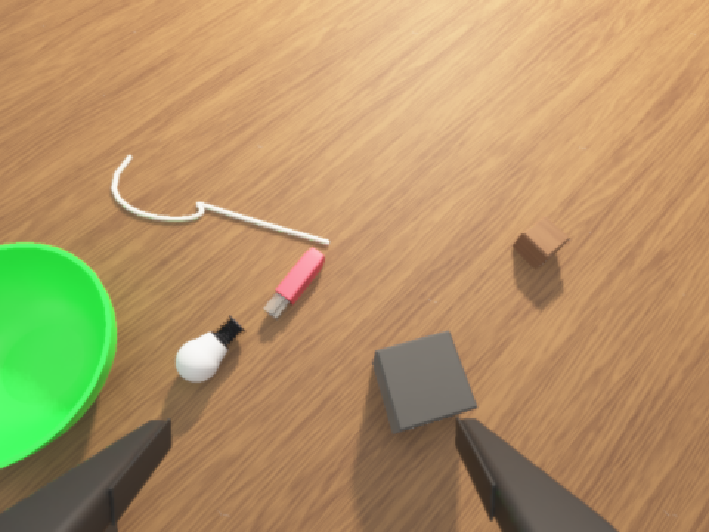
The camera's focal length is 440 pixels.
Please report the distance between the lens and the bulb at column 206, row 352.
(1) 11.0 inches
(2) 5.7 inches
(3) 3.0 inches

(1) 11.0 inches

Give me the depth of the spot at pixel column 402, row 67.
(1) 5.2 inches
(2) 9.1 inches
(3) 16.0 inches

(3) 16.0 inches

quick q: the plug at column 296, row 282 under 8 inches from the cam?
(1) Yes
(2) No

(2) No

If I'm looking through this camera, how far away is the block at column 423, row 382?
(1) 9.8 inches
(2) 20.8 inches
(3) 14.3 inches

(1) 9.8 inches

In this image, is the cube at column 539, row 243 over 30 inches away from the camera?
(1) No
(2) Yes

(1) No

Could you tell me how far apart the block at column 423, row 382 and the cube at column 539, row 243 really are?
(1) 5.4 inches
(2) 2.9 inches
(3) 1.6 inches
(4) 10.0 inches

(1) 5.4 inches

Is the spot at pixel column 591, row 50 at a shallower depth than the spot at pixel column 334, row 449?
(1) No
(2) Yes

(1) No

